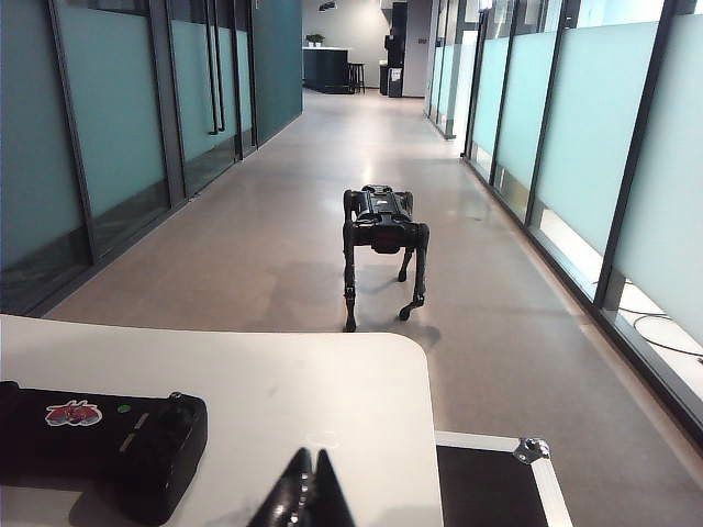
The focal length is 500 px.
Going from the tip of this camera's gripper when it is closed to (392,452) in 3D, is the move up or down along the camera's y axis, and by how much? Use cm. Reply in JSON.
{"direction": "down", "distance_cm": 12.5}

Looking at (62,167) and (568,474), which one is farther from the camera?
(62,167)

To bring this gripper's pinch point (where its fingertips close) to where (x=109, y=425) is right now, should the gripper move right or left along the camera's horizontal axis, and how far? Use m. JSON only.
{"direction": "left", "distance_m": 0.193}

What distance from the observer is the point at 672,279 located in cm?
160.9

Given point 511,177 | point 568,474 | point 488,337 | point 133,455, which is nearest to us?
point 133,455

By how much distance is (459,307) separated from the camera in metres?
2.153

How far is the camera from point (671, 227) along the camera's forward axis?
1.624 meters

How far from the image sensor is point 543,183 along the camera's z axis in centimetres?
281.0

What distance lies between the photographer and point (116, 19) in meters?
2.404

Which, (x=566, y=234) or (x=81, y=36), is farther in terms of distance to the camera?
(x=566, y=234)

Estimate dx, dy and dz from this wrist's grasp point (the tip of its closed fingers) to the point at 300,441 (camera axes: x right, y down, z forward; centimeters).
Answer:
(-4.1, 11.9, 33.8)

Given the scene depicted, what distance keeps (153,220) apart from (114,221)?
412 millimetres

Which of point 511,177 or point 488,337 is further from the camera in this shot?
point 511,177

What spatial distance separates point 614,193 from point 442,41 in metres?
4.734

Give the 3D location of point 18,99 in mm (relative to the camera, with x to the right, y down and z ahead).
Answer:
(-1216, -582, 1788)

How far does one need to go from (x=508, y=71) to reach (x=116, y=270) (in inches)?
113.68

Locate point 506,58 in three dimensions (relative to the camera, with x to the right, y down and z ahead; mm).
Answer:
(1073, -1463, 3613)

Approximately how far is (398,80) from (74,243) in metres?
5.547

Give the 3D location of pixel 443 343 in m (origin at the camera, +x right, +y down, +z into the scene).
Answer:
(0.323, 0.308, 1.889)

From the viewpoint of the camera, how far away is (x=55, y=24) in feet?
6.374

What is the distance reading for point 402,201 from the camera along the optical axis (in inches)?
84.58

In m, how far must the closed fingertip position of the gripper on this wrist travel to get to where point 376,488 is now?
0.327

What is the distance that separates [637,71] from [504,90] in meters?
1.857

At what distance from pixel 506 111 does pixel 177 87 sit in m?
2.241

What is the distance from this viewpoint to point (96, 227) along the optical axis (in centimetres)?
235.8

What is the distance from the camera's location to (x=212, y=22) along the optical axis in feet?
11.951

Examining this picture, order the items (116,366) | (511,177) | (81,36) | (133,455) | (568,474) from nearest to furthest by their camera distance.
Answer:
(133,455) → (116,366) → (568,474) → (81,36) → (511,177)
